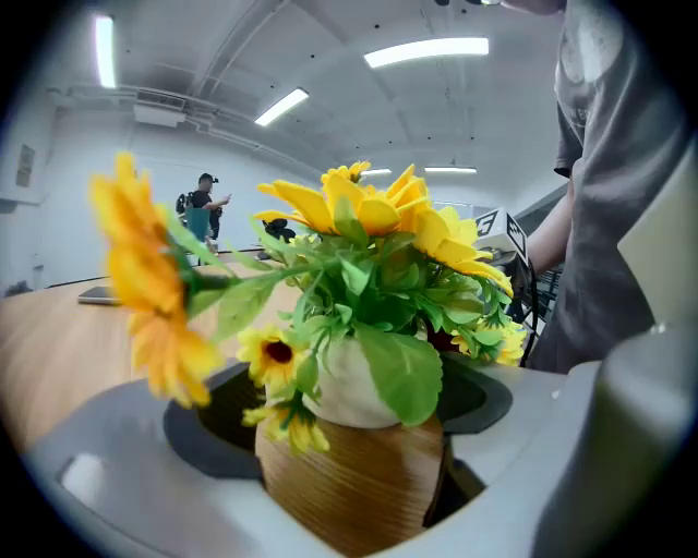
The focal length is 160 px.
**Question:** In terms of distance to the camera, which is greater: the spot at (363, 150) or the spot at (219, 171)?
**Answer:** spot at (363, 150)

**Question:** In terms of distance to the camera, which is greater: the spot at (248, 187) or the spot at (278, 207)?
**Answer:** spot at (278, 207)

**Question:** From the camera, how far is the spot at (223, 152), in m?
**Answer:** 2.5

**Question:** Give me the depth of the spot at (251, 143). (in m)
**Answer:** 2.6

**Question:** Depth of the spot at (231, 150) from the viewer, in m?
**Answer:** 2.7

